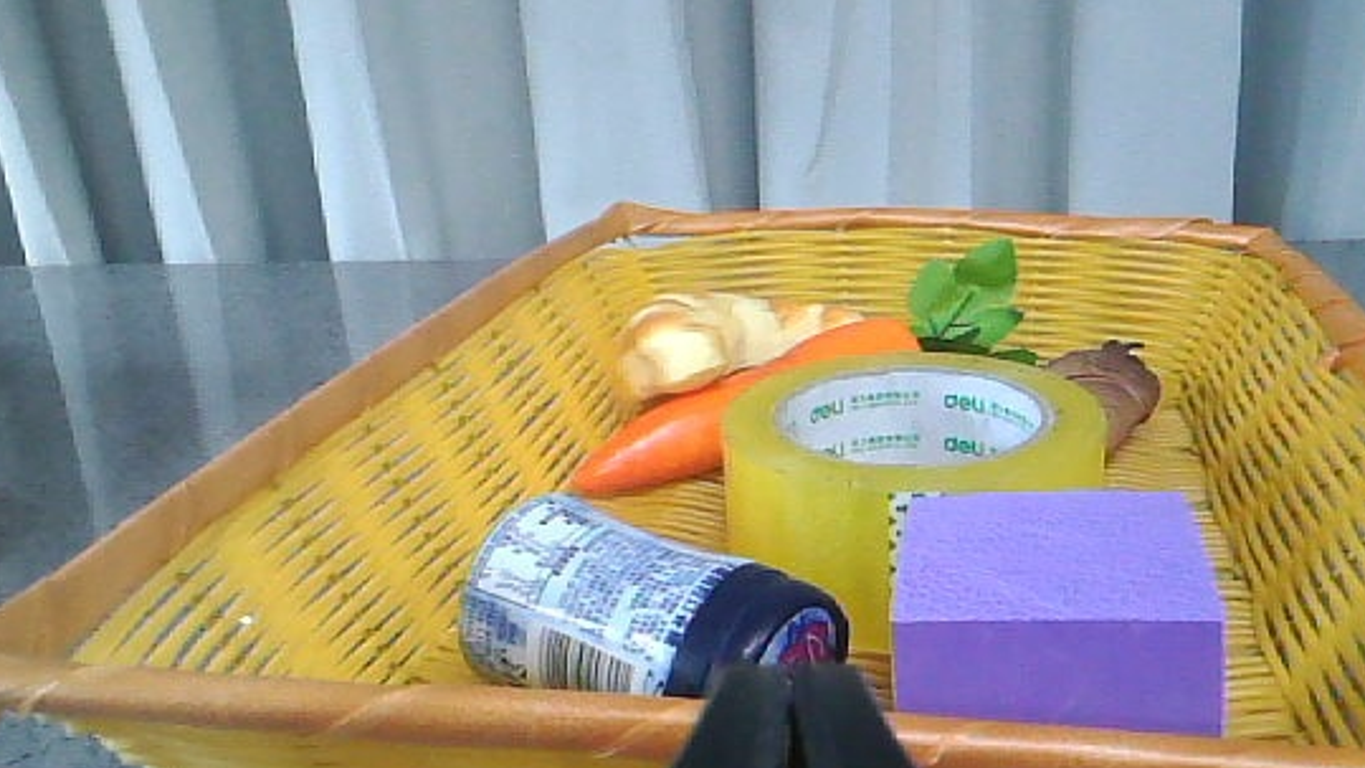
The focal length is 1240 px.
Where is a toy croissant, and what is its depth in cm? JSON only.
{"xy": [697, 335], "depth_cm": 43.9}
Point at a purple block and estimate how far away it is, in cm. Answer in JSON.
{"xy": [1062, 604], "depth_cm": 22.7}
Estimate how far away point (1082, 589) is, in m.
0.231
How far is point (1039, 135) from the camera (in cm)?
70.3
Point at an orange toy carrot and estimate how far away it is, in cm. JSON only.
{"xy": [659, 444], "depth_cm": 42.0}
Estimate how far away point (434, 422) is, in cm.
36.3
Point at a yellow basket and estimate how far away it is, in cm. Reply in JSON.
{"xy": [292, 533], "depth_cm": 30.3}
